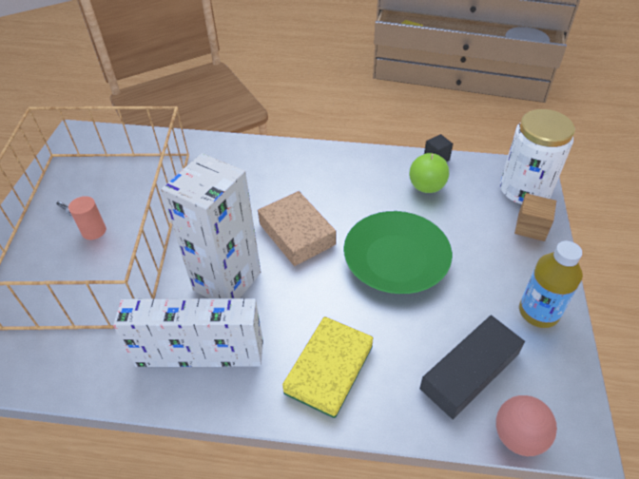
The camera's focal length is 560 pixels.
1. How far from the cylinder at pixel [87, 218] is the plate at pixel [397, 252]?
Around 46.8 cm
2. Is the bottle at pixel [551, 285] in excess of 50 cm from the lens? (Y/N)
Y
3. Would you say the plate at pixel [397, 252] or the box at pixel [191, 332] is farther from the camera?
The plate
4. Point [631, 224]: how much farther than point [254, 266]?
Around 135.2 cm
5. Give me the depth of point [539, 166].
Around 84.1 cm
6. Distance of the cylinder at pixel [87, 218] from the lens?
Around 84.4 cm
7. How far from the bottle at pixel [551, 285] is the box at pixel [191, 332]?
Around 44.7 cm
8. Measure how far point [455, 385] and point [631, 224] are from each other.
Around 184.5 cm
